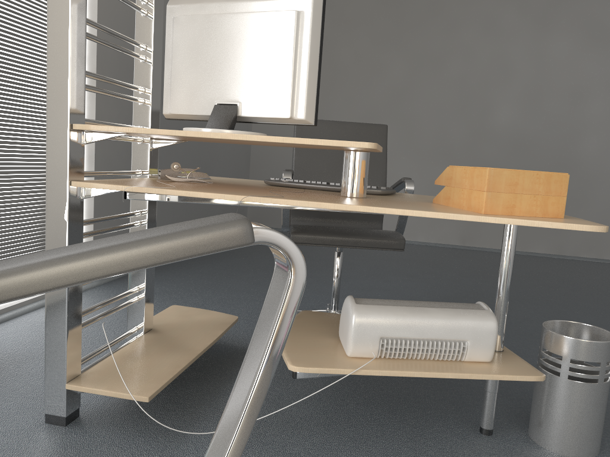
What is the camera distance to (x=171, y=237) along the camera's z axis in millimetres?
384

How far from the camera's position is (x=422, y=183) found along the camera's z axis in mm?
5741

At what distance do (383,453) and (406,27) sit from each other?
499 centimetres

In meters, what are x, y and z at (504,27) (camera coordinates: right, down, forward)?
(2.04, -2.06, 5.41)

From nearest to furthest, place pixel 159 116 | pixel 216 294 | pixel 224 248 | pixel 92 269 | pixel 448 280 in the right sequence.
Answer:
1. pixel 92 269
2. pixel 224 248
3. pixel 159 116
4. pixel 216 294
5. pixel 448 280

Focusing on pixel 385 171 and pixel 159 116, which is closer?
pixel 159 116

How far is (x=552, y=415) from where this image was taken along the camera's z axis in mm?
1617

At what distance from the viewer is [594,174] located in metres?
5.41

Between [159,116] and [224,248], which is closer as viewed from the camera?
[224,248]

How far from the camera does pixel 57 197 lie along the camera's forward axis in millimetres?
1486

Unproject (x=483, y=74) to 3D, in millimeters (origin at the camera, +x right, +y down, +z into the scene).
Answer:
(1857, -1609, 5499)

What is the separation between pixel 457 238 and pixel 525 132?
1.30 m

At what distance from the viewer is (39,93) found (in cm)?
266

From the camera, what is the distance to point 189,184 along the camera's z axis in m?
1.66

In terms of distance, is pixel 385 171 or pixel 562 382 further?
pixel 385 171

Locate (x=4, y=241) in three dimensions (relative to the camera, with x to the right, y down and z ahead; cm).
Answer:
(-143, 6, 252)

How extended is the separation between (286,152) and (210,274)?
104 inches

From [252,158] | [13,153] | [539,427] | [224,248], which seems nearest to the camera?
[224,248]

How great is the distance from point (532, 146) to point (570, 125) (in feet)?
1.36

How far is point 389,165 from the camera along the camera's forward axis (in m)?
5.79

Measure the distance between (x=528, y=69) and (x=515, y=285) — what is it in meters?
2.58

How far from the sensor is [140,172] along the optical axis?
1.92 m

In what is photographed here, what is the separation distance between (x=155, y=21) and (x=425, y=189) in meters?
4.30
